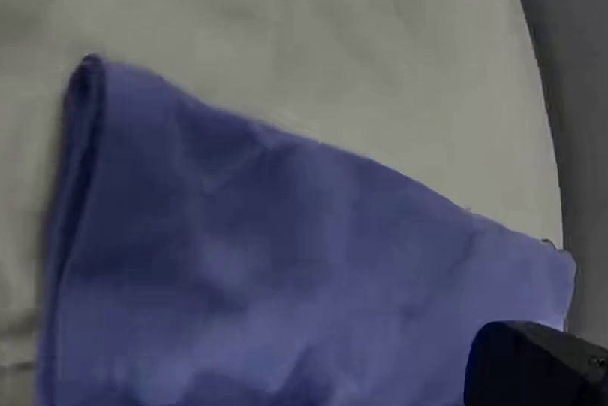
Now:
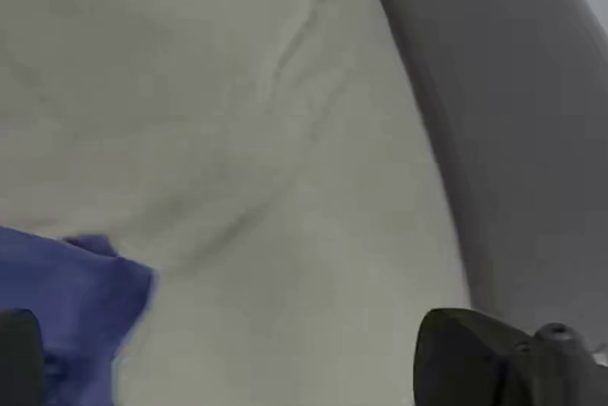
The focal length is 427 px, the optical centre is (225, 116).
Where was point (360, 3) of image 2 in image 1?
out of view
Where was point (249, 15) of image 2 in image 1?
[490, 9]
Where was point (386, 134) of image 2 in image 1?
[540, 129]
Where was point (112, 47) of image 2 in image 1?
[462, 37]
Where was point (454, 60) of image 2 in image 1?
[584, 67]
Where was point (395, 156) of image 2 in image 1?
[544, 150]
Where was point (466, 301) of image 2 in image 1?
[564, 286]
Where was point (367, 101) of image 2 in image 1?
[532, 96]
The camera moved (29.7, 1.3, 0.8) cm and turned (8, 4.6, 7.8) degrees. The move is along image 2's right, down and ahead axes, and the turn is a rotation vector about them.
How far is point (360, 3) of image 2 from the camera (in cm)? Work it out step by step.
Same point in image 1: out of view, so can't triangulate
Depth ≈ 102.2 cm
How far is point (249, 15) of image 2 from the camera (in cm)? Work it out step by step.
Same point in image 1: (490, 9)
Lens distortion: too large to triangulate
Depth ≈ 59.3 cm
